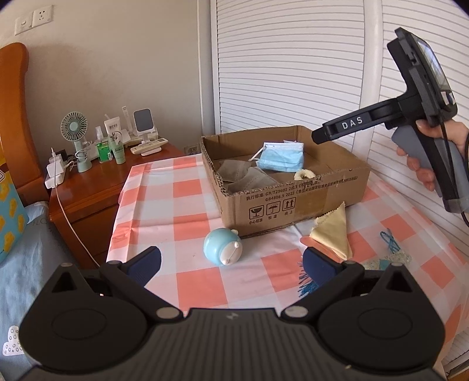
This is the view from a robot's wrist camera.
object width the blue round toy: 4.6cm
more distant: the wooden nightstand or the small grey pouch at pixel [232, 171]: the wooden nightstand
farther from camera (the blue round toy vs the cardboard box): the cardboard box
